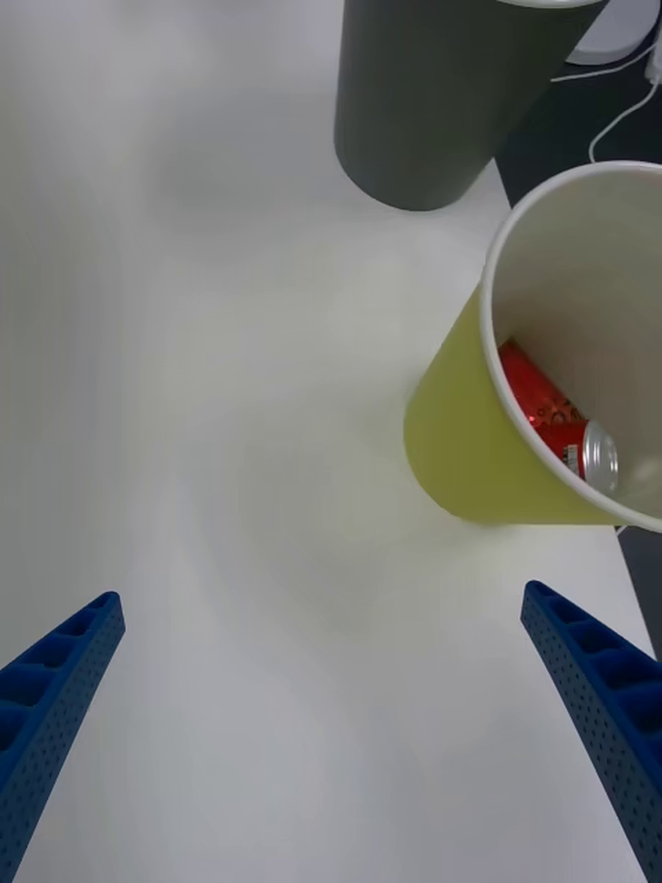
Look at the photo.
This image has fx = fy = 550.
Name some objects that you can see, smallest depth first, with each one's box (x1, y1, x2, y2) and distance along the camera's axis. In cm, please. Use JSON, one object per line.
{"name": "yellow paper cup", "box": [404, 163, 662, 531], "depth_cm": 38.3}
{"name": "dark gray cup", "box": [335, 0, 604, 210], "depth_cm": 40.8}
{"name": "red soda can", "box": [538, 419, 618, 494], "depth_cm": 45.2}
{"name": "red soda can", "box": [498, 339, 585, 430], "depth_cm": 45.4}

